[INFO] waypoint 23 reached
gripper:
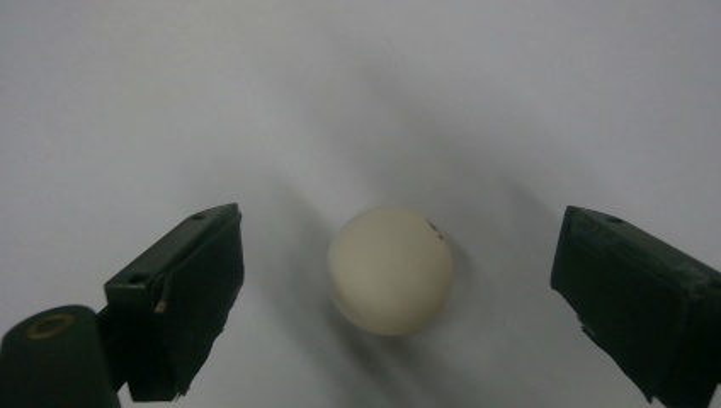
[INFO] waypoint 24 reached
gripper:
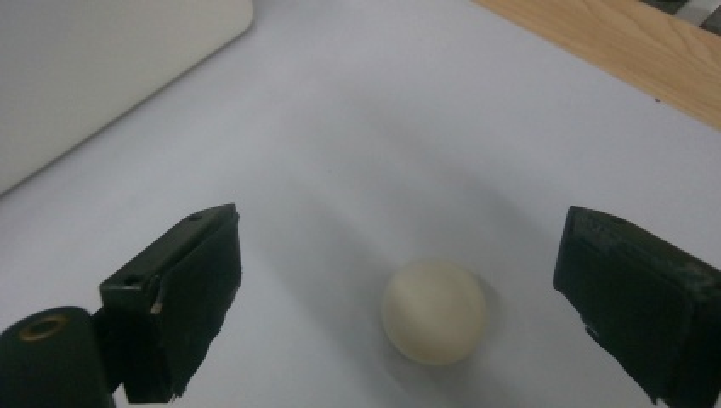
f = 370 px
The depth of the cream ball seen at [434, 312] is 6.3 inches.
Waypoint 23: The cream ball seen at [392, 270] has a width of 1.5 inches.
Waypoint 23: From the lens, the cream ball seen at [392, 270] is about 4.1 inches away.
